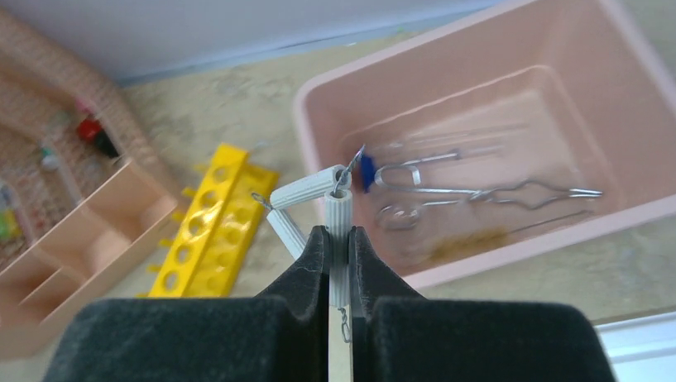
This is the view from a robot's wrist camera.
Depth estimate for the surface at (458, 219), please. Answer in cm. 41.0
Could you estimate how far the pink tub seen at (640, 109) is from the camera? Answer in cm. 28.6
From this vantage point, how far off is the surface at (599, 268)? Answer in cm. 36.5
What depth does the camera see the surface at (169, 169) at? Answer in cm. 53.7
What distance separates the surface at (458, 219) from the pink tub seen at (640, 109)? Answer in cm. 19.1
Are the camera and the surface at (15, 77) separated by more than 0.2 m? Yep
